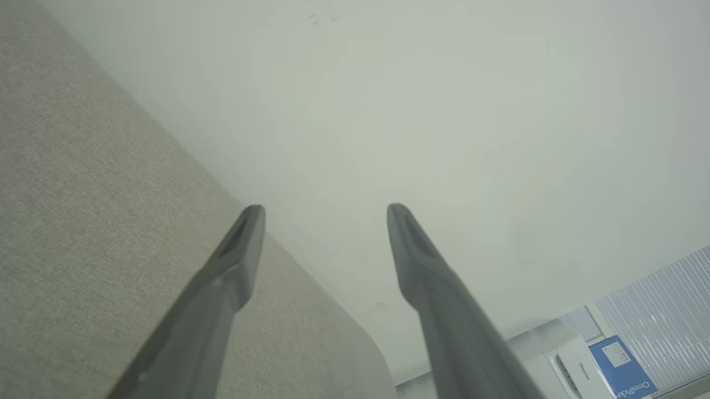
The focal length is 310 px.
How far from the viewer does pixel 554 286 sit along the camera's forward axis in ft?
3.476

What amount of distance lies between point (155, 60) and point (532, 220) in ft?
3.088

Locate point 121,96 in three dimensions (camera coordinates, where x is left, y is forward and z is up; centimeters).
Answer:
(27.6, 34.3, 12.2)

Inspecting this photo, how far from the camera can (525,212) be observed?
33.23 inches

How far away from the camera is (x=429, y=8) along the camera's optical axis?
0.534 meters

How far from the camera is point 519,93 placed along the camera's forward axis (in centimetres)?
65.5

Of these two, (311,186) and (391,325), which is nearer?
(311,186)

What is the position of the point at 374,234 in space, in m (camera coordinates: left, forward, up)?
(-0.047, 0.795, -0.090)

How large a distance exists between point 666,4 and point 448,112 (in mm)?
470

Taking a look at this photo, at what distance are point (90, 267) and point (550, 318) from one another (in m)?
1.364

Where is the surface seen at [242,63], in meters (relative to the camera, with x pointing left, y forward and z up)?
(0.195, 0.517, 0.234)

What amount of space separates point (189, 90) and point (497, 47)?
57.3 centimetres

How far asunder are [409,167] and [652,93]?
59.2 cm

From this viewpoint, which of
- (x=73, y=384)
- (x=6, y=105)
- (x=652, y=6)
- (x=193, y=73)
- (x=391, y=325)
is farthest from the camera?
(x=391, y=325)

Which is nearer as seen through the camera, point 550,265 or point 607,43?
point 607,43

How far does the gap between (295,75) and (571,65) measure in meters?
0.559

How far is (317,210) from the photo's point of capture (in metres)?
0.717

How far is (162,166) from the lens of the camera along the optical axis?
34.0 cm

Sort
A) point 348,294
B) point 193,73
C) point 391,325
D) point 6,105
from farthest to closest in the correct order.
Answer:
point 391,325 > point 348,294 > point 193,73 > point 6,105

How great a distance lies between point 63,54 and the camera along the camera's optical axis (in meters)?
0.285

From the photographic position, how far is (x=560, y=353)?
1090 mm

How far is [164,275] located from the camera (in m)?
0.260

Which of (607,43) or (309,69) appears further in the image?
(607,43)
